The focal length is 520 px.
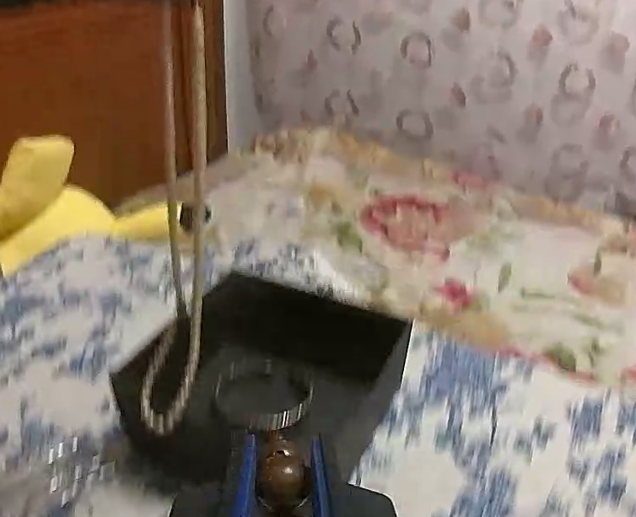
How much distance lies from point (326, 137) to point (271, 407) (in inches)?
50.39

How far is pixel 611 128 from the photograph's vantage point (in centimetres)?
176.4

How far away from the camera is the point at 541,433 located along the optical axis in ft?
0.98

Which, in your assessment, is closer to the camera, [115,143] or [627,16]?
[115,143]

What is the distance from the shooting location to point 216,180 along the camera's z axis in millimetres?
1263

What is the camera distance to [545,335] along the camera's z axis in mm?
837

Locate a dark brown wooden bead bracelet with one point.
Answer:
(286, 511)

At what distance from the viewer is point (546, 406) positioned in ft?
1.05

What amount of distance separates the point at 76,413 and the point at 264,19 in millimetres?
2211

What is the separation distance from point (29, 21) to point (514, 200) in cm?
122.9

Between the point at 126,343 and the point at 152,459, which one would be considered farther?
the point at 126,343

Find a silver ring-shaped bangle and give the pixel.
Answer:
(265, 397)

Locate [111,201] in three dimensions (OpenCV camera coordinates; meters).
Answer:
(-0.502, -0.148, 1.206)

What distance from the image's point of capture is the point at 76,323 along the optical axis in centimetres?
38.5

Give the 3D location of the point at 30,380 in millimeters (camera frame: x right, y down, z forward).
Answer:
(-207, 84, 326)

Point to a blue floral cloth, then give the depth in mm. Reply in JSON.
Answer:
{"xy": [581, 494], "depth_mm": 257}

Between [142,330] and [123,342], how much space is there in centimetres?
1.9

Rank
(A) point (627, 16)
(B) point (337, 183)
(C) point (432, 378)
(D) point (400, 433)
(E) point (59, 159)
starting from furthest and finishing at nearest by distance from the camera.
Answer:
(A) point (627, 16), (B) point (337, 183), (E) point (59, 159), (C) point (432, 378), (D) point (400, 433)

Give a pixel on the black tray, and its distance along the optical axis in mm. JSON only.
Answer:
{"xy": [370, 342], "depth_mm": 321}

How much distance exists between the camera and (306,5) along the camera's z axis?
81.40 inches

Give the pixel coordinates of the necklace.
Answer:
[193, 157]

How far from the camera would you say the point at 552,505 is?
0.25 meters
